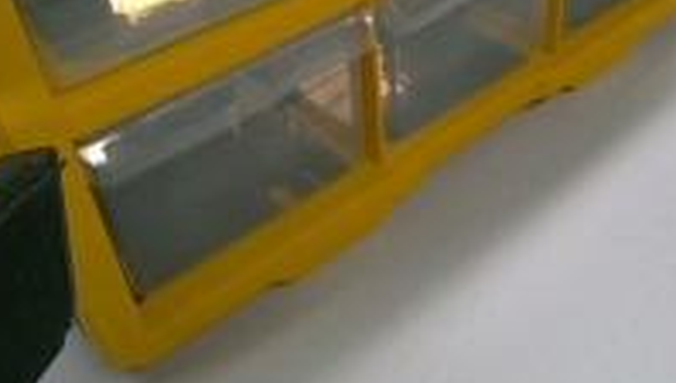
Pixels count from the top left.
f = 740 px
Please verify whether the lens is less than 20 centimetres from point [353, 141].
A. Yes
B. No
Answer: B
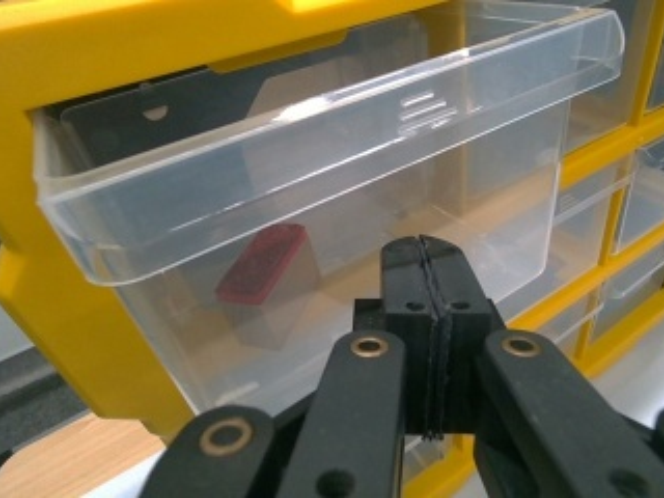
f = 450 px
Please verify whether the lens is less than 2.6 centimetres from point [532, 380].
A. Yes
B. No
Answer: B
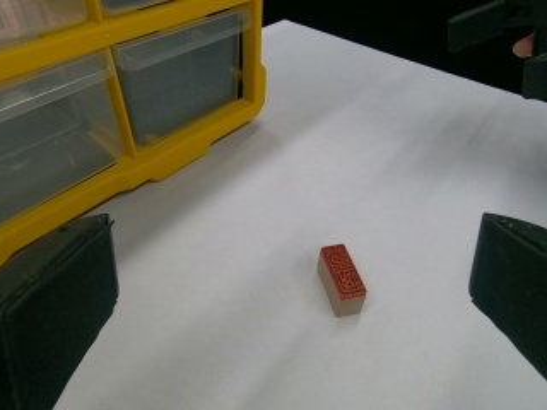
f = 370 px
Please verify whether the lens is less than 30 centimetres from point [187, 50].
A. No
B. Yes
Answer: B
